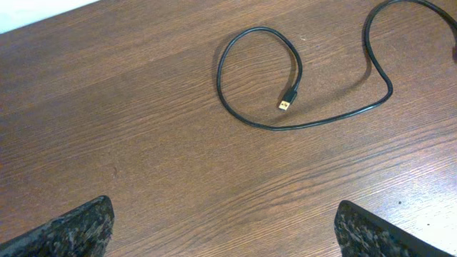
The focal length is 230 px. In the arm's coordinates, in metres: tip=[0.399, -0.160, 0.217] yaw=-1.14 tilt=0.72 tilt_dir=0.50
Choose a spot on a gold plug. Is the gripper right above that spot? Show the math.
Gold plug: at (283, 105)
Where the gripper would land: (237, 196)
Gap right in the picture: about 0.066 m
Gap up in the picture: about 0.128 m
Picture right, in the arm's axes = (cos(yaw), sin(yaw)) = (cos(-1.14), sin(-1.14)) = (0.418, -0.909)
Picture up, in the arm's axes = (-sin(yaw), cos(yaw)) = (0.909, 0.418)
Move = gap right * picture right + gap up * picture up = 0.066 * (0.418, -0.909) + 0.128 * (0.909, 0.418) = (0.144, -0.006) m
Target = tip + move = (0.399, -0.160) + (0.144, -0.006) = (0.543, -0.166) m
Distance to move = sqrt(0.144^2 + (-0.006)^2) = 0.144 m
Lined up (within 0.02 m)? 0.144 >= 0.02, so no
